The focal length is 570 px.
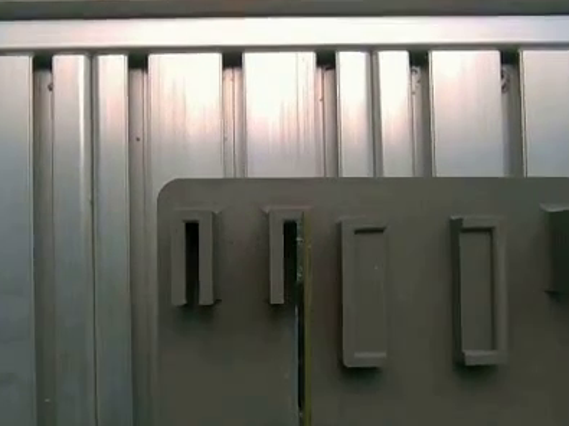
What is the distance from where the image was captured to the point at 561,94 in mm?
252

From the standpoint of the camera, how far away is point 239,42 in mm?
246

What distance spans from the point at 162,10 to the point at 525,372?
8.48 inches

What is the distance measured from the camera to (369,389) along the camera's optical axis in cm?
23.0

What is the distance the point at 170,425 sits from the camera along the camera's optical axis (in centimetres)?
22.5

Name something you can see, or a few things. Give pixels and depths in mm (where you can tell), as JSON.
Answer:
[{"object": "grey fixture plate", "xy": [412, 423], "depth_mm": 230}, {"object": "ram", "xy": [304, 323]}]

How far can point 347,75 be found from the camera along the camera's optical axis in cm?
24.8

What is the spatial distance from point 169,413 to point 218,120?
12.3 centimetres

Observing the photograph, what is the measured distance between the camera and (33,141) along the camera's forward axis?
23.9 cm

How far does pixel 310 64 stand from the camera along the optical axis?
24.7 centimetres

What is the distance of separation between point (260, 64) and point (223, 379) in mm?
133

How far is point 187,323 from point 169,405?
34 mm

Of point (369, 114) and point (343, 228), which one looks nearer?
point (343, 228)

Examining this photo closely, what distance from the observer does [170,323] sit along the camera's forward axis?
0.229 metres

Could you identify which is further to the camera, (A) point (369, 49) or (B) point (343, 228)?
(A) point (369, 49)

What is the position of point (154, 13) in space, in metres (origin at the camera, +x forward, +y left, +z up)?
(0.248, 0.056, 0.086)

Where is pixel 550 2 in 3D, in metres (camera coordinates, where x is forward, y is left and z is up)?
(0.255, -0.116, 0.092)
